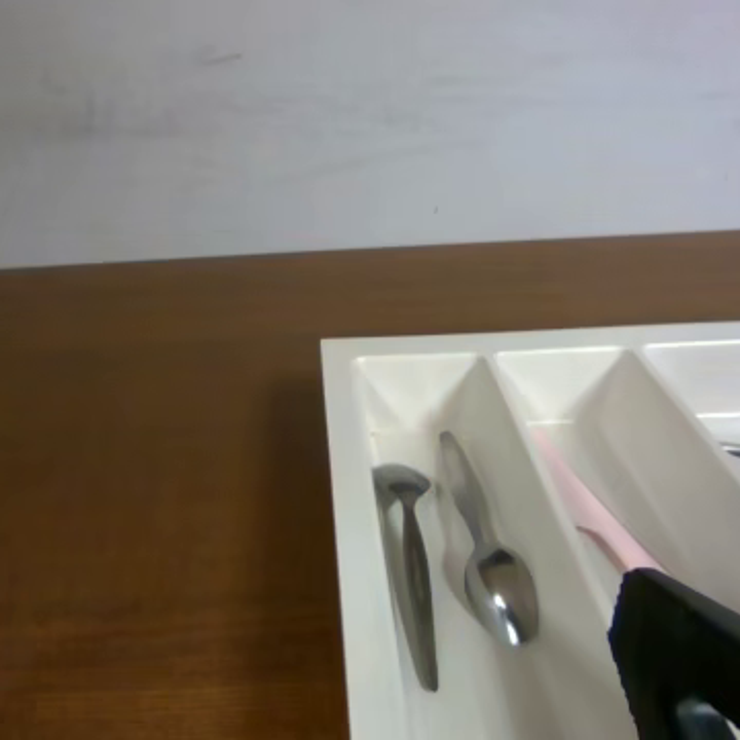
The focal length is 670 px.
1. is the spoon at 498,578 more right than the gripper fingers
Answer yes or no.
yes
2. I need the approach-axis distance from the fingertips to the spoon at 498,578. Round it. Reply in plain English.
Something like 15 centimetres.
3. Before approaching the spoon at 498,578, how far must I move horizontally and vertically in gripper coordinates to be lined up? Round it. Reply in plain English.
The gripper should go 8 centimetres right and 13 centimetres down.
